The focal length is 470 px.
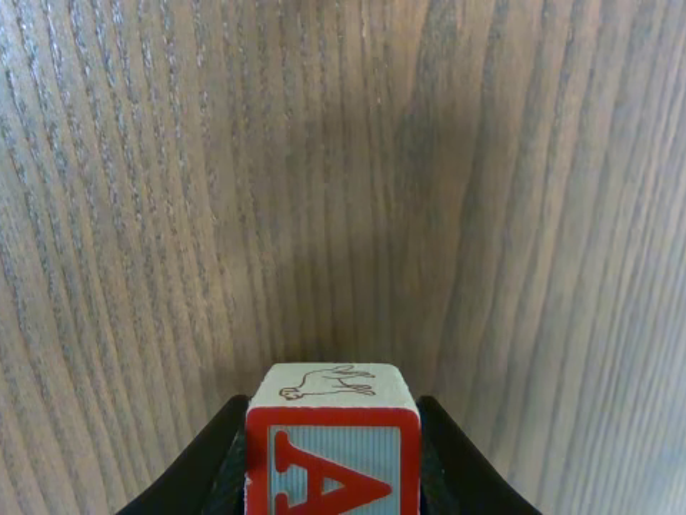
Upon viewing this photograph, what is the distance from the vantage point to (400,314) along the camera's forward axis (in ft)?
0.41

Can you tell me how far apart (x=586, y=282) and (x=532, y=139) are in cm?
5.6

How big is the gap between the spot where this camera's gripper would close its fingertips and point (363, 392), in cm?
1.4

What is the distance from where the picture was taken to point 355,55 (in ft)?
0.32

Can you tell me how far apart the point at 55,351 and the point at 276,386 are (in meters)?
0.04

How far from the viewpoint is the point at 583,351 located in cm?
16.2

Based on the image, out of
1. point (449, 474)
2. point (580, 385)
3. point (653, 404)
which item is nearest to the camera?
point (449, 474)

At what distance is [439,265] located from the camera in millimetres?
124

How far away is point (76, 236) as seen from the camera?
86mm

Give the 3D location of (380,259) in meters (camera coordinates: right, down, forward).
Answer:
(0.009, 0.001, 0.116)

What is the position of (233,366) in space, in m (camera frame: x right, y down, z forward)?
(-0.026, 0.026, 0.108)

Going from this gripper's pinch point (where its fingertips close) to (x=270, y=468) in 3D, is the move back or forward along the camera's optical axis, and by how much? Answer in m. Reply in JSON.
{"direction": "back", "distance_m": 0.017}

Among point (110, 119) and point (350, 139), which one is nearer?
point (110, 119)

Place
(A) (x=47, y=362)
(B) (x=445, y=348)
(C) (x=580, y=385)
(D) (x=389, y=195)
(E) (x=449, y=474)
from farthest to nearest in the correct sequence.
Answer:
(C) (x=580, y=385) → (B) (x=445, y=348) → (D) (x=389, y=195) → (A) (x=47, y=362) → (E) (x=449, y=474)

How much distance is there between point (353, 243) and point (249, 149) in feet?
0.11

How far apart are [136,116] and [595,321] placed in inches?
6.00

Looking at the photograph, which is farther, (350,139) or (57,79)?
(350,139)

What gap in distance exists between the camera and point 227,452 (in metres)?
0.07

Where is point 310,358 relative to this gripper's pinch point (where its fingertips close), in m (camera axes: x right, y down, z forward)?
(-0.004, -0.009, 0.021)

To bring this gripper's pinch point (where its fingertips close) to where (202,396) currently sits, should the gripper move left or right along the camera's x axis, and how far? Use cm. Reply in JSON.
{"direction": "left", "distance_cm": 2.9}

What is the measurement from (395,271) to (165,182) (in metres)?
0.06

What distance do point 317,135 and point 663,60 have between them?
108 mm

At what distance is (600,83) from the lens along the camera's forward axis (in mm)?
128

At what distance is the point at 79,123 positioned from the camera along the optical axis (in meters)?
0.08

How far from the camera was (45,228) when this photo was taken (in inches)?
3.28

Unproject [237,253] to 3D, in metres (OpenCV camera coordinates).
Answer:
(-0.023, -0.001, 0.100)

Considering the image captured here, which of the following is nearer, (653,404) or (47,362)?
(47,362)
